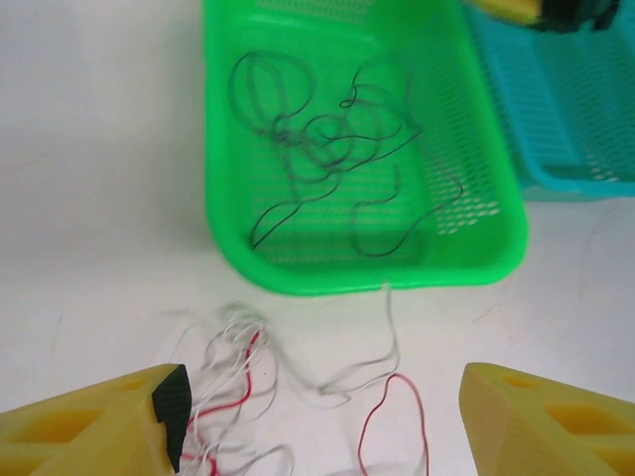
The range from the camera to the teal basket seen at x=575, y=108 is 54.0 cm.
The green basket seen at x=357, y=276 sits 26.3 cm from the camera.
Measured from the camera, the bare worktop seen at x=99, y=198 is 32.1 cm away.
The Euclidean distance from the bare worktop seen at x=99, y=198 to the teal basket seen at x=575, y=108 measures 60.3 cm.
The distance from the camera to the spot at x=411, y=420 is 33.7 cm.
